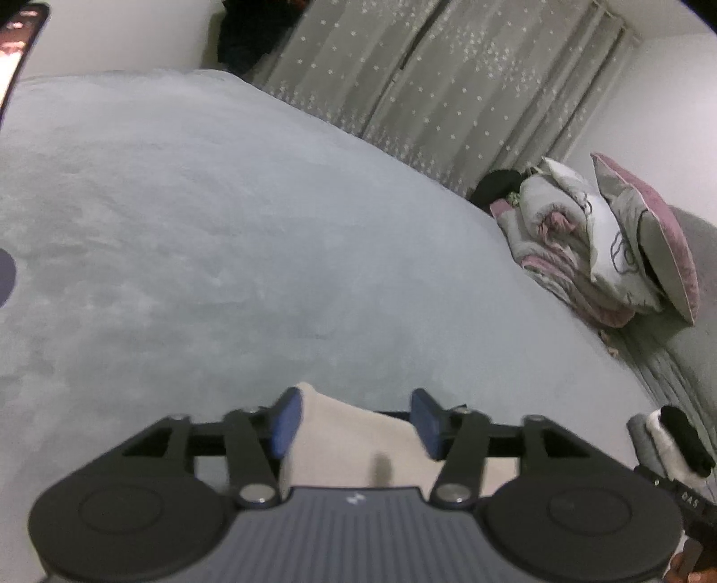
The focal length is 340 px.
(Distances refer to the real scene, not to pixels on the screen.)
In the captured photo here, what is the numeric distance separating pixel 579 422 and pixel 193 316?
0.477 meters

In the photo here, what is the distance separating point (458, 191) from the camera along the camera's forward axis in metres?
2.251

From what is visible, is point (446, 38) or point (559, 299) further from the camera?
point (446, 38)

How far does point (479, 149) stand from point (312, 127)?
157.6 cm

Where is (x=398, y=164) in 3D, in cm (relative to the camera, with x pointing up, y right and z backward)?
(58.5, 16.2, -121.4)

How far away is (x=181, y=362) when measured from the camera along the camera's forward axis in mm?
174

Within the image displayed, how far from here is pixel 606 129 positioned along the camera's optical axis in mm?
1594

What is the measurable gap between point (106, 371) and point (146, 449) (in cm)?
10.3

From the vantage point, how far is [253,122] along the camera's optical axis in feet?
2.299

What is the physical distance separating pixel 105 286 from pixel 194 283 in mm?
69

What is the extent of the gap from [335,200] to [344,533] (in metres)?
0.514

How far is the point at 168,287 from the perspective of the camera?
0.685 ft

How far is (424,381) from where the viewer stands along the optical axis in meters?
0.276

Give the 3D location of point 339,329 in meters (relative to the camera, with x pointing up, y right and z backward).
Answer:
(-0.013, -0.014, -0.271)

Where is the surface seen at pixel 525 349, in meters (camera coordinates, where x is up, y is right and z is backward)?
(-0.053, 0.250, -0.450)

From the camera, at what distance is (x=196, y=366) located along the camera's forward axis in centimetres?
17.8

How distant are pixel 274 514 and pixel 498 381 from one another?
33.7cm

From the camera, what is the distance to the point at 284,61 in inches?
73.44

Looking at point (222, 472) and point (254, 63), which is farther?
point (254, 63)

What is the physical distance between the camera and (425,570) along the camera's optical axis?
4.0 cm

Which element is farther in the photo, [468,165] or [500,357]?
[468,165]

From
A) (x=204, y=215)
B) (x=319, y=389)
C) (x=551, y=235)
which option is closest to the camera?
(x=319, y=389)

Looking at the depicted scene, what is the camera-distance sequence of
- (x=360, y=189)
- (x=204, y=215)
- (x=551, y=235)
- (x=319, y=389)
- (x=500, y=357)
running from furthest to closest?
(x=551, y=235), (x=360, y=189), (x=500, y=357), (x=204, y=215), (x=319, y=389)
